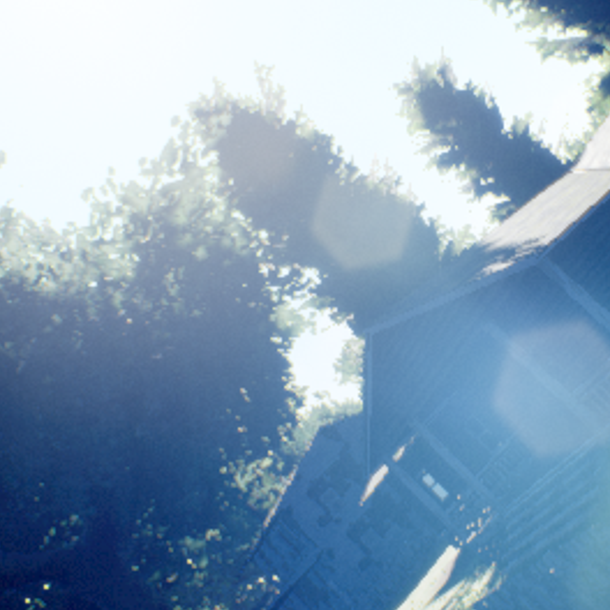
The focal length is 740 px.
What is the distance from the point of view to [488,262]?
633 inches

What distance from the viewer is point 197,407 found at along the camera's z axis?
1279 inches

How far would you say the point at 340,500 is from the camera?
5068 cm

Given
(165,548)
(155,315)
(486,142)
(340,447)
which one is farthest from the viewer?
(340,447)

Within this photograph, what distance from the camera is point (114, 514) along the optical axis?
103ft

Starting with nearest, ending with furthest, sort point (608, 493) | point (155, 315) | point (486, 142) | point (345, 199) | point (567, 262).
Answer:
point (608, 493) → point (567, 262) → point (345, 199) → point (155, 315) → point (486, 142)

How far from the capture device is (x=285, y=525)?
46.0 metres

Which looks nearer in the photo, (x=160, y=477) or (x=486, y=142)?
(x=160, y=477)

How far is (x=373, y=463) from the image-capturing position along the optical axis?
2231 centimetres

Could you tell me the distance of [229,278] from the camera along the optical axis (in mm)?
28063

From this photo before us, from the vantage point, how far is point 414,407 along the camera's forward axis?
19.7 m

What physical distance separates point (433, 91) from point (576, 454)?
23.8 m

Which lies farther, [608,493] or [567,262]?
[567,262]

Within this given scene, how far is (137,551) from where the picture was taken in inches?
1614

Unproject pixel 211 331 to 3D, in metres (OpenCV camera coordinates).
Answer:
(-3.57, 1.07, 32.23)

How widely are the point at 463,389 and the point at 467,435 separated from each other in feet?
7.02

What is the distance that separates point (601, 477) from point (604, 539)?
7365 mm

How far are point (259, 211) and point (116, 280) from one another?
598cm

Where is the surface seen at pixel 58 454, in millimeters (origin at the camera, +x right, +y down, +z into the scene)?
(-7484, 4709, 25649)

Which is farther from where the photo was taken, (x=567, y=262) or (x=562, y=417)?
(x=562, y=417)

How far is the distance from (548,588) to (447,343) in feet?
27.7

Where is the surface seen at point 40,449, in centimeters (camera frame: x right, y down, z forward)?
(-810, 459, 2590)

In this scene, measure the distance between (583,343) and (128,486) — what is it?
74.4 ft
